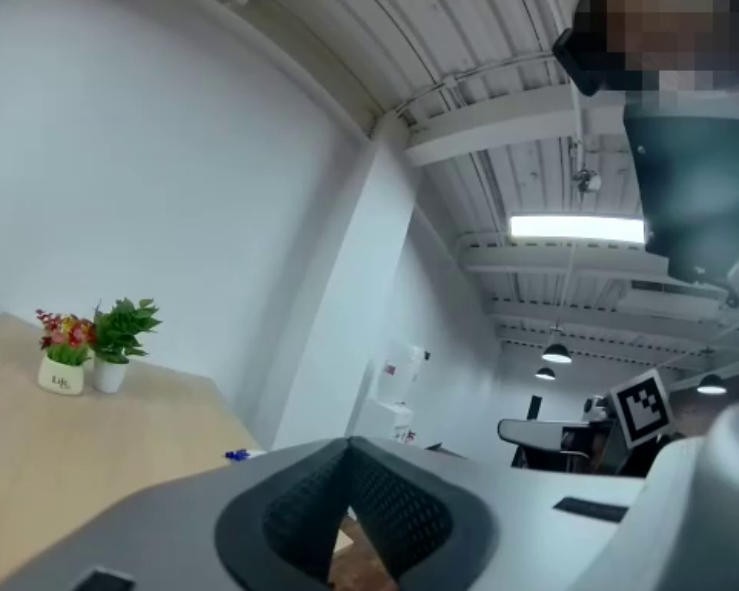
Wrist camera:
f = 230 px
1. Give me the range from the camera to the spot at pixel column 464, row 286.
380.4 cm
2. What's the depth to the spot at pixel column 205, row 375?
100.5 cm
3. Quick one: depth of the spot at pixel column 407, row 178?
192.1 cm
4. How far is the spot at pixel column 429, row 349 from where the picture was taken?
299.1 cm
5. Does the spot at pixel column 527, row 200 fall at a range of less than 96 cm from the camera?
no
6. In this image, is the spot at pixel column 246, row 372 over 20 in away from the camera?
yes
